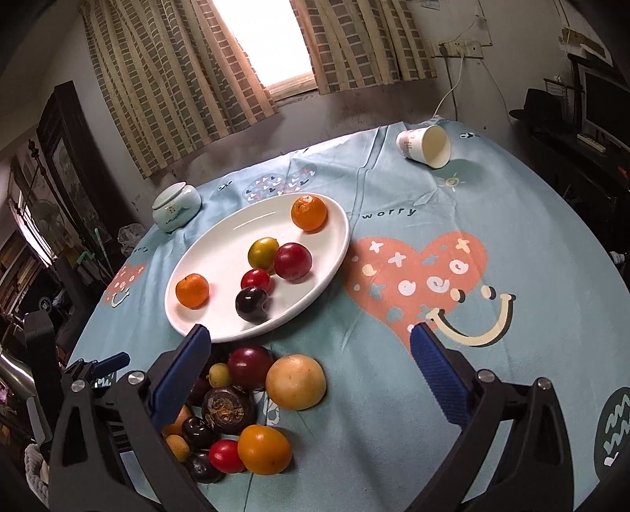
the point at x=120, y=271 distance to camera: 18.9 inches
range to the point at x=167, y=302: 10.4 inches
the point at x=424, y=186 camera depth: 12.3 inches
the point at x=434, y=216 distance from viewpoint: 10.3 inches
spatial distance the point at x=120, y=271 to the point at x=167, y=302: 14.9 inches
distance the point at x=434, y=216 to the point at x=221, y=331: 10.9 inches
